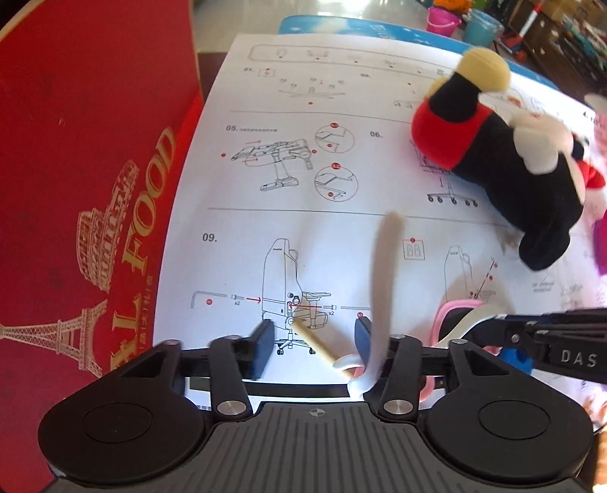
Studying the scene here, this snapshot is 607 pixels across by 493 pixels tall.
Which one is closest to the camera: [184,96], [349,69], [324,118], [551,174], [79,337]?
[79,337]

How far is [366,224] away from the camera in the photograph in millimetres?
212

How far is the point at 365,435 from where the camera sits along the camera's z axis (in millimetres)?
51

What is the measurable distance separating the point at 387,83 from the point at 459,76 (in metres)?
0.132

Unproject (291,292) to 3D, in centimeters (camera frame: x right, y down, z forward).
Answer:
(-1.6, 2.4, 19.2)

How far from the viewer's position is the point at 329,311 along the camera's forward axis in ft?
0.621

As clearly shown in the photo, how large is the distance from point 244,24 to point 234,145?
1.501 m

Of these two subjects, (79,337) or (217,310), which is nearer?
(79,337)

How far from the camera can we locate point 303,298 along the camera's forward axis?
19.1 cm

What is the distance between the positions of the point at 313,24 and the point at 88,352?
1.533 ft

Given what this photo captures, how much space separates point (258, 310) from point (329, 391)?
72 mm

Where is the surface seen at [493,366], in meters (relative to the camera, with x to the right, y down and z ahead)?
(0.057, 0.035, 0.073)

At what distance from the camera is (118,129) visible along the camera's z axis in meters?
0.121

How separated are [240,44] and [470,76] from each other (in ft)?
0.929

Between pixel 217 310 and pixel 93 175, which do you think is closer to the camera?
pixel 93 175

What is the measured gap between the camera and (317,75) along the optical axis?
0.268 meters

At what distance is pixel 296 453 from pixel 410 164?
240mm

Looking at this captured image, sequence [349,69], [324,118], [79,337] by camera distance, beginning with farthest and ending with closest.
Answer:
[349,69]
[324,118]
[79,337]

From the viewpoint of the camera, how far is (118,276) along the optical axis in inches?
5.79

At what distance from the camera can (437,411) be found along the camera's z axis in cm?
5.5

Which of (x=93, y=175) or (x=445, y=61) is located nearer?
(x=93, y=175)

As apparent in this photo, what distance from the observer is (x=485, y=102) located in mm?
283

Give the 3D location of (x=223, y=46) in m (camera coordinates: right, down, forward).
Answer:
(-0.435, -0.998, 1.023)
